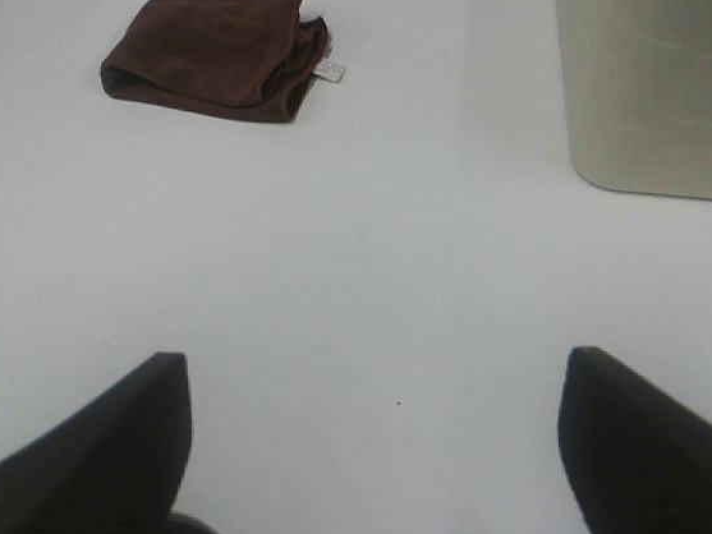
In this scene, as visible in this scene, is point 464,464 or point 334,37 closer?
point 464,464

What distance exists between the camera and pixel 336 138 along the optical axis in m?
0.510

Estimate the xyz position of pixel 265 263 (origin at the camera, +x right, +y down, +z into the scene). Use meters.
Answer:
(-0.062, -0.002, 0.438)

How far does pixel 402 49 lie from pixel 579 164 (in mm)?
208

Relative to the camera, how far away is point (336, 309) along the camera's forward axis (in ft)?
1.358

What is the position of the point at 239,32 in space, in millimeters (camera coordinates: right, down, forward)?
(-107, -215, 580)

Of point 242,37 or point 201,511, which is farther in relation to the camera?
point 242,37

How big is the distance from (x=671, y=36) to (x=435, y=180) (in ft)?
0.613

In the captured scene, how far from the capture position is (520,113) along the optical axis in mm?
521

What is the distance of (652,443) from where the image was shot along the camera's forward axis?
0.289 ft

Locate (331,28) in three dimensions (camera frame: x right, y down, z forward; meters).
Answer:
(-0.023, -0.227, 0.600)

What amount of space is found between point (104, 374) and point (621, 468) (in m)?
0.354

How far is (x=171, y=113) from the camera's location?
0.535 metres

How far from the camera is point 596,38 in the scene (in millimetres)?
395

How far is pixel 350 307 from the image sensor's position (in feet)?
1.361

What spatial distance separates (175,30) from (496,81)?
292 mm

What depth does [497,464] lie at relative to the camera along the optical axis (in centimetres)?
35.2

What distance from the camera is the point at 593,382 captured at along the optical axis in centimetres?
10.5

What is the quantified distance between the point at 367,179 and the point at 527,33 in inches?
9.36

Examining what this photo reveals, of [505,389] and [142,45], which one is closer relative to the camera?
[505,389]

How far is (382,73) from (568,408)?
0.483 meters
